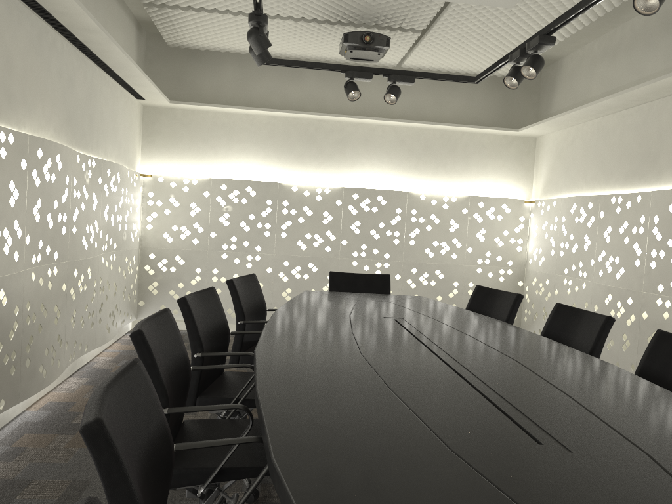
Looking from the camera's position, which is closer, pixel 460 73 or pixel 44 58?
pixel 44 58

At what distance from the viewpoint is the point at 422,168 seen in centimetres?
553

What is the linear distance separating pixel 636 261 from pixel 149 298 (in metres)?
3.93

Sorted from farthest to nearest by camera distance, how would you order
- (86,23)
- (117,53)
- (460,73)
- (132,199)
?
(460,73) → (132,199) → (117,53) → (86,23)

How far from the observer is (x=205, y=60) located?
5273 mm

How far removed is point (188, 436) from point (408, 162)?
4106 mm

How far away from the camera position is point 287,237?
208 inches

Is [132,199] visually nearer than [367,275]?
No

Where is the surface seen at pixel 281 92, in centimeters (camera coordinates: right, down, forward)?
(-50, -147, 536)

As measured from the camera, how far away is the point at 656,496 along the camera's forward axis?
38.4 inches

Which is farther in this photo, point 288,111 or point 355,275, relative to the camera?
point 288,111

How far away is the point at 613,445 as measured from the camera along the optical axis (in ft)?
3.96

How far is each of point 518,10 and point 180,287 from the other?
11.8 ft

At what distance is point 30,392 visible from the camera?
294 cm

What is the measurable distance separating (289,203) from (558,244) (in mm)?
2369

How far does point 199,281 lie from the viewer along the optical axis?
5.24 meters

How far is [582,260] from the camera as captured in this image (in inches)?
179

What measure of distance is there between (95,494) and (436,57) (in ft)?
13.2

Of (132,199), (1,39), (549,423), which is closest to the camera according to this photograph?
(549,423)

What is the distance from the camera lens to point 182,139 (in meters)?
5.29

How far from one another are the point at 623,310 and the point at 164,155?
398cm

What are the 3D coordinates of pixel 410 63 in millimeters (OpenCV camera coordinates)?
(641, -1623, 5006)

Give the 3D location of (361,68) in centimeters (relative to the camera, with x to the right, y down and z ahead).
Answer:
(17, -119, 378)
